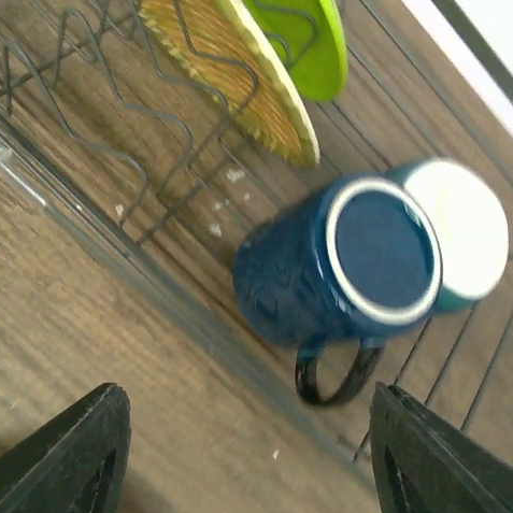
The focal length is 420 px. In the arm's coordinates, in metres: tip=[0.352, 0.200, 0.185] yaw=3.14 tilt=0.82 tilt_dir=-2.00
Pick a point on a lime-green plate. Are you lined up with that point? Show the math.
Lime-green plate: pixel (318, 72)
Going straight down, the gripper lands at: (134, 392)
Offset right in the picture ~ 0.085 m
Offset up in the picture ~ 0.189 m
Picture right, in the arm's axes = (cos(yaw), sin(yaw)) = (cos(3.14), sin(3.14)) = (-1.000, 0.002)
Picture up, in the arm's axes = (-sin(yaw), cos(yaw)) = (-0.002, -1.000)
Move = offset right * picture right + offset up * picture up = 0.085 * (-1.000, 0.002) + 0.189 * (-0.002, -1.000) = (-0.085, -0.189) m
New position = tip + move = (0.352, 0.200) + (-0.085, -0.189) = (0.267, 0.011) m
Distance to move = sqrt((-0.085)**2 + (-0.189)**2) = 0.207 m
Lined up (within 0.02 m)? 0.207 >= 0.02, so no
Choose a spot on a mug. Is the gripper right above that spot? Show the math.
Mug: pixel (345, 268)
Going straight down, the gripper lands at: (134, 392)
Offset right in the picture ~ 0.072 m
Offset up in the picture ~ 0.055 m
Picture right, in the arm's axes = (cos(yaw), sin(yaw)) = (cos(3.14), sin(3.14)) = (-1.000, 0.002)
Picture up, in the arm's axes = (-sin(yaw), cos(yaw)) = (-0.002, -1.000)
Move = offset right * picture right + offset up * picture up = 0.072 * (-1.000, 0.002) + 0.055 * (-0.002, -1.000) = (-0.072, -0.055) m
New position = tip + move = (0.352, 0.200) + (-0.072, -0.055) = (0.280, 0.145) m
Distance to move = sqrt((-0.072)**2 + (-0.055)**2) = 0.091 m
Lined up (within 0.02 m)? 0.091 >= 0.02, so no
